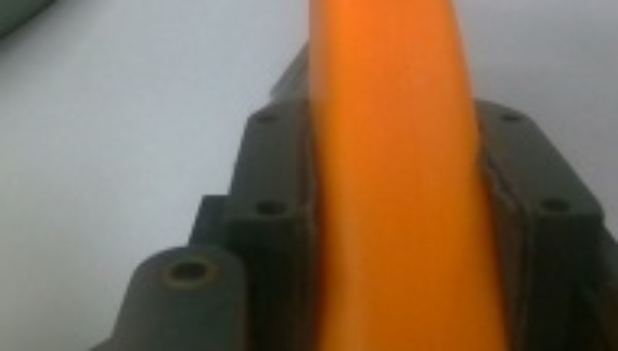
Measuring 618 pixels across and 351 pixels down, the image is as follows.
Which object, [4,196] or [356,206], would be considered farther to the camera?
[4,196]

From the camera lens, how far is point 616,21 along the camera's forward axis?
0.549 feet

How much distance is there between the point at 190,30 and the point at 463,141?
0.148 meters

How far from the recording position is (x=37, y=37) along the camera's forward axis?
0.242 m

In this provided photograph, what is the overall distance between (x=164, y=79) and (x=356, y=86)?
0.130 meters

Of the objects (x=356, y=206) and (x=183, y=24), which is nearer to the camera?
(x=356, y=206)

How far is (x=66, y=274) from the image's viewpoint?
178 millimetres

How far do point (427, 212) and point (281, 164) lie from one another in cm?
1.9

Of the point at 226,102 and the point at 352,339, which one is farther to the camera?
the point at 226,102

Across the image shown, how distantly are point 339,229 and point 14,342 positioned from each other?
120 mm

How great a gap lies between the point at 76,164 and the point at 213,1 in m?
0.066

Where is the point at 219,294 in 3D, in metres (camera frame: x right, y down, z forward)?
(-0.008, 0.011, 0.067)

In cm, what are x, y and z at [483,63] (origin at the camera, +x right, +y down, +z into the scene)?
(4.3, -2.8, 17.3)

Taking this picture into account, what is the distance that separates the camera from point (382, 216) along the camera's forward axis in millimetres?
81

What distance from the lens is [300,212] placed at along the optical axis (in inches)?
2.98

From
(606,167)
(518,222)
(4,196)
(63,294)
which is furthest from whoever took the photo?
(4,196)

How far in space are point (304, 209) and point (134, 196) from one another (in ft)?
0.386

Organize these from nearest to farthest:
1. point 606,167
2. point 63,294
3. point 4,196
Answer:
1. point 606,167
2. point 63,294
3. point 4,196

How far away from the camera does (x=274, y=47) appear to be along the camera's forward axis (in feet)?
0.659

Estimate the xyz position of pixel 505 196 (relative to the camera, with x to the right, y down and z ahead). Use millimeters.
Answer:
(22, 2, 80)

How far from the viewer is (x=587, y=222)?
0.239 feet

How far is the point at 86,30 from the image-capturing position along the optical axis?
0.236 m

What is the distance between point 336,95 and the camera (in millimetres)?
90
